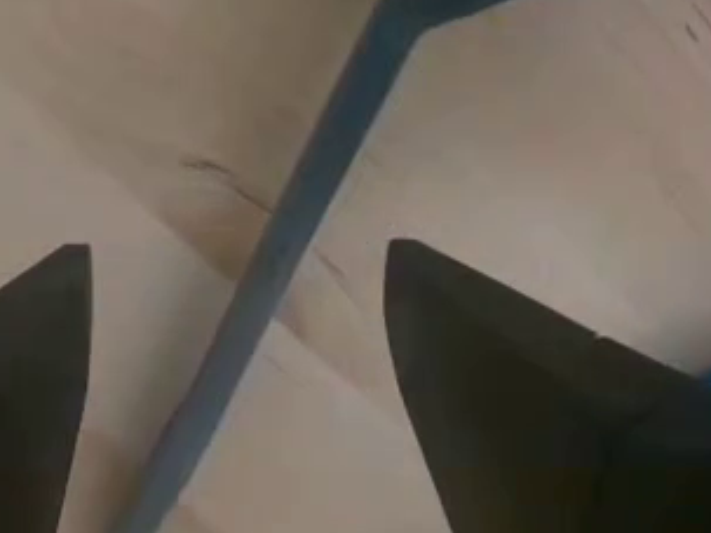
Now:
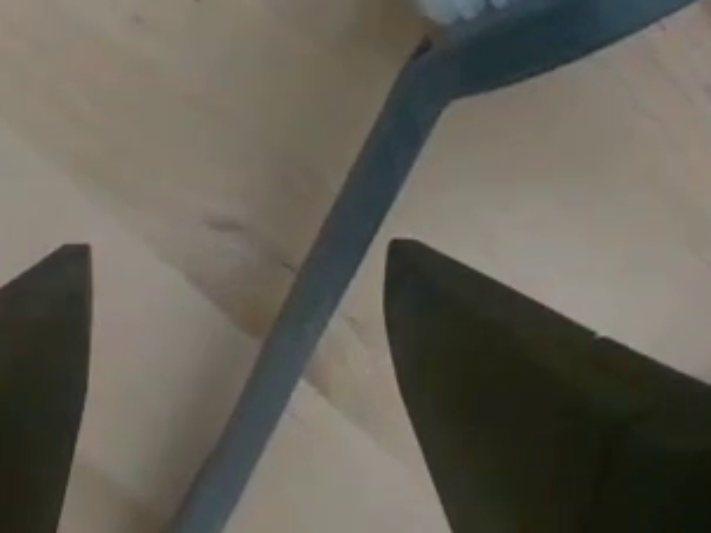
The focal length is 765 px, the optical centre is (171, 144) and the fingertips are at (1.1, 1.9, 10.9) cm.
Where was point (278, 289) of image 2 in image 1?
[253, 229]
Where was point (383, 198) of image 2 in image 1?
[356, 132]
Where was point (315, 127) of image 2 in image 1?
[289, 64]
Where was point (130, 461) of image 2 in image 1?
[105, 405]
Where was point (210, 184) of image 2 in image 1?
[185, 124]
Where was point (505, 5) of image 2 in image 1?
out of view
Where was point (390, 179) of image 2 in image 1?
[363, 113]
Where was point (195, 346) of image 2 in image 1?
[170, 288]
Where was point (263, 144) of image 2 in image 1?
[238, 82]
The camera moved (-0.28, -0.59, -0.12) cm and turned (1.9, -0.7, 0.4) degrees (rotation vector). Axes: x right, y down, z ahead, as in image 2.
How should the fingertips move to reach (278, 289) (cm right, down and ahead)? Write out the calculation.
In image 1: (253, 229)
Lens distortion: small
With the camera's turn undone = (253, 229) rotated by (-1.9, 0.7, -0.4) degrees = (264, 254)
Shift in y = 254 - 289 = -35 px
Pixels from centre = 254 - 144 = 110 px
Depth = (focal length · move down - pixels from centre · move ahead) / shift = (765 · (-0.59) - 110 · (-0.12)) / (-35) = (-451.35 - (-13.2)) / (-35) = -438.15 / (-35) = 12.5 cm
Right of the camera = (x - centre x) · depth / focal length = (278 - 171) · 12.5 / 765 = 1.7 cm
Down from the camera = (y - centre y) · depth / focal length = (289 - 144) · 12.5 / 765 = 2.4 cm
Offset = (right, down, depth) - fingertips = (1.7, 2.4, 12.5) - (1.1, 1.9, 10.9) = (0.6, 0.5, 1.6) cm
If I closed now, would that point be between the fingertips? maybe
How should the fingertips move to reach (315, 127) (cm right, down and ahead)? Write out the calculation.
In image 1: (289, 64)
Lens distortion: small
With the camera's turn undone = (289, 64) rotated by (-1.9, 0.7, -0.4) degrees = (298, 89)
Shift in y = 89 - 127 = -38 px
Pixels from centre = 89 - 144 = -55 px
Depth = (focal length · move down - pixels from centre · move ahead) / shift = (765 · (-0.59) - (-55) · (-0.12)) / (-38) = (-451.35 - 6.6) / (-38) = -457.95 / (-38) = 12.1 cm
Right of the camera = (x - centre x) · depth / focal length = (315 - 171) · 12.1 / 765 = 2.3 cm
Down from the camera = (y - centre y) · depth / focal length = (127 - 144) · 12.1 / 765 = -0.3 cm
Offset = (right, down, depth) - fingertips = (2.3, -0.3, 12.1) - (1.1, 1.9, 10.9) = (1.2, -2.2, 1.2) cm
If I closed now, would that point be between the fingertips? no
